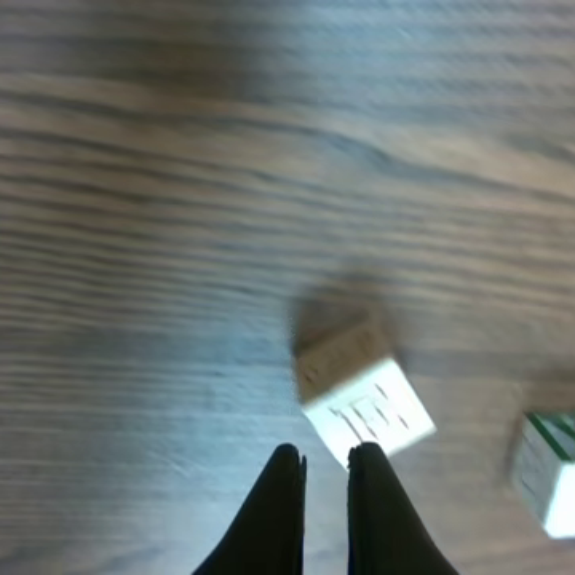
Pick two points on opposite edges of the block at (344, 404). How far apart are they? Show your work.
Physical size: about 3.0 cm
Opposite edges: (312, 422), (402, 372)
Size in pixels = sqrt((402 - 312)^2 + (422 - 372)^2) = 103 px
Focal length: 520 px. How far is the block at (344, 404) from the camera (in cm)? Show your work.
Distance from the camera = focal length * physical size / size in pixels = 520 * 3.0 / 103 = 15.1 cm
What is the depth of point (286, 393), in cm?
17.9
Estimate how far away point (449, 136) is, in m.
0.152
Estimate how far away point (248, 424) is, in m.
0.181
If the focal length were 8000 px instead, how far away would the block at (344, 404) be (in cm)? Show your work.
Distance from the camera = focal length * physical size / size in pixels = 8000 * 3.0 / 103 = 233.0 cm
